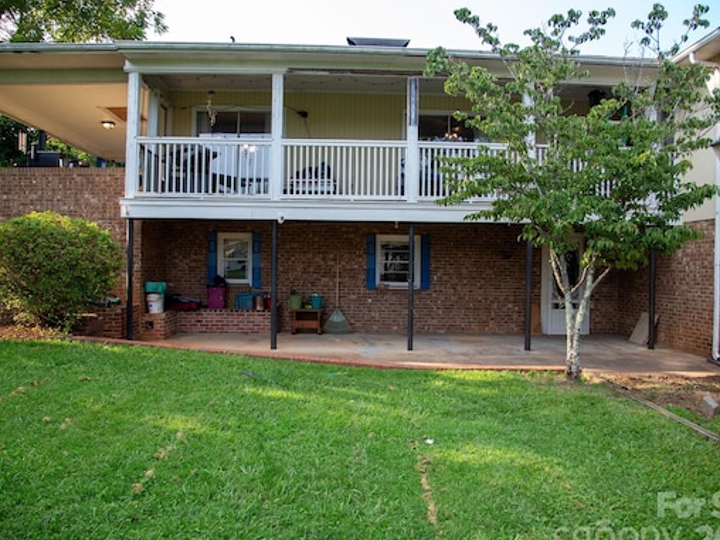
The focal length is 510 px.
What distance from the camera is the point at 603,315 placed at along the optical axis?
10.7 metres

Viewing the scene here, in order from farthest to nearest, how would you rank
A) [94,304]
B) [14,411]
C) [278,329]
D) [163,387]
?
[278,329], [94,304], [163,387], [14,411]

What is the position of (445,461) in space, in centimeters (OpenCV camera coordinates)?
(64, 143, 380)

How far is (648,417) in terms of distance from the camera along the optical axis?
16.4 ft

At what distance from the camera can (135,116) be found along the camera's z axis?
8402 millimetres

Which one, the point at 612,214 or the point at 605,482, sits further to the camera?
the point at 612,214

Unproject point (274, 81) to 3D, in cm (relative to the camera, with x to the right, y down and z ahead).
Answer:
(-143, -315, 848)

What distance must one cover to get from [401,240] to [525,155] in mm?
4705

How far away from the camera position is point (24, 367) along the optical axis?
5450 mm

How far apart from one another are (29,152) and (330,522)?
18875mm

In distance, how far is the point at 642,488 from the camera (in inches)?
137

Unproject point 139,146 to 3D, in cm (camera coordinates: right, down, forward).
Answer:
(-370, -207, 847)

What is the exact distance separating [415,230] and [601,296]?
164 inches

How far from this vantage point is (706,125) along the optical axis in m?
5.79

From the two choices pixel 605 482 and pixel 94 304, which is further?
pixel 94 304

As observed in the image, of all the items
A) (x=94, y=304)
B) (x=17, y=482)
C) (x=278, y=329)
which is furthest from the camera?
(x=278, y=329)

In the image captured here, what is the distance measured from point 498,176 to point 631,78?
4423mm

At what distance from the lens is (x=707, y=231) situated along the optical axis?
27.1ft

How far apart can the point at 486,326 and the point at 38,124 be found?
11819 mm

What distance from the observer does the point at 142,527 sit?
281 centimetres

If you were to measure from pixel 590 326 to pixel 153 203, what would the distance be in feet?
29.0

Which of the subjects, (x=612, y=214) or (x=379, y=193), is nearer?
(x=612, y=214)

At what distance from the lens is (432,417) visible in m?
4.79
